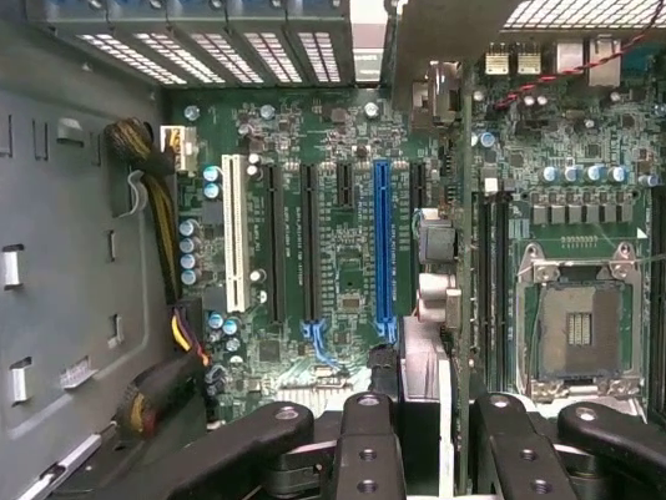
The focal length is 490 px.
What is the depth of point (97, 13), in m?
0.164
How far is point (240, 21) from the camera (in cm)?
16.9
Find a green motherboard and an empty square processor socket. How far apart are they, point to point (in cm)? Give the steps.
Green motherboard: pixel (334, 227), depth ≈ 27.9 cm
Empty square processor socket: pixel (570, 327), depth ≈ 28.9 cm
Offset across the image ≈ 15.0 cm
Depth offset = 28.9 - 27.9 = 1.0 cm
Total distance = √(offset across the image² + depth offset²) = √(15.0² + 1.0²) = 15.0 cm
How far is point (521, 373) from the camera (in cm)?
28.7
